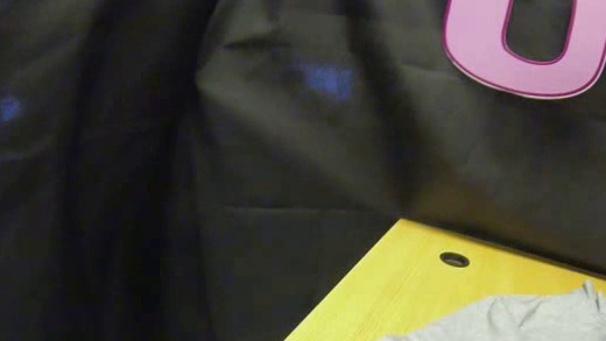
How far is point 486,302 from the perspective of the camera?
14.81 inches

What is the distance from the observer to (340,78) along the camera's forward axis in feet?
2.007

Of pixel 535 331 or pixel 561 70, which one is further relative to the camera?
pixel 561 70

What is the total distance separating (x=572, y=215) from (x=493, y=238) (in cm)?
15.7

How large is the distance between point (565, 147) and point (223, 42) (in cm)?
59.3

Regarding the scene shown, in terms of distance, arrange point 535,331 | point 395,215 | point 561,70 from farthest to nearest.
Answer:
point 395,215 → point 561,70 → point 535,331

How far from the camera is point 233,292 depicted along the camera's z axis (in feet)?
2.379

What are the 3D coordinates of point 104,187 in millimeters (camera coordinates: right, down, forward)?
(-303, 7, 516)

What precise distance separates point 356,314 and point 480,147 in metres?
0.389

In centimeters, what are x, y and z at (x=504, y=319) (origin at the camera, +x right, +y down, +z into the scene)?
(22.3, 18.0, 33.7)

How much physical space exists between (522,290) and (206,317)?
63.0 centimetres

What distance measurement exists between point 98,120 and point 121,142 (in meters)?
0.067

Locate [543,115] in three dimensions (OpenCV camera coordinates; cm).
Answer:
(36.9, -12.6, 50.8)

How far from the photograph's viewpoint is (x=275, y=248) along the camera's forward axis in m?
0.691

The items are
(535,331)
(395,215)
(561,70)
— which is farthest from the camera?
(395,215)

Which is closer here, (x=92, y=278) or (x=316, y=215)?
(x=92, y=278)

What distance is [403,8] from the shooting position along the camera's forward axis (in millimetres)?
564

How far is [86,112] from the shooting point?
461mm

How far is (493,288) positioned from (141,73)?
25.60 inches

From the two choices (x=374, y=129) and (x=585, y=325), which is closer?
(x=585, y=325)

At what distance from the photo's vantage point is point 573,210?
516 millimetres

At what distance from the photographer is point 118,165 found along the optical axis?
0.540 meters

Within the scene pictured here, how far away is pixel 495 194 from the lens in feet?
1.915
